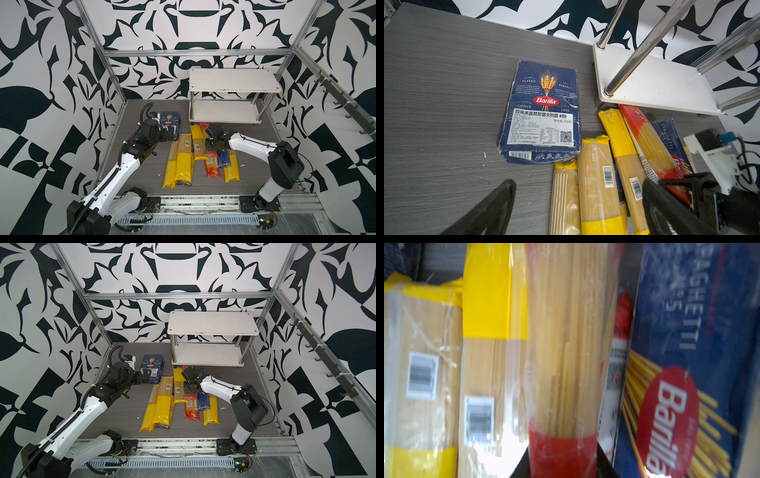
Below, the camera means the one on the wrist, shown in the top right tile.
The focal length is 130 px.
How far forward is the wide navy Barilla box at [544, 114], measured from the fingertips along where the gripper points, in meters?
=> 0.172 meters.
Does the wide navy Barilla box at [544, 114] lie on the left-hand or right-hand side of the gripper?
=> Left.
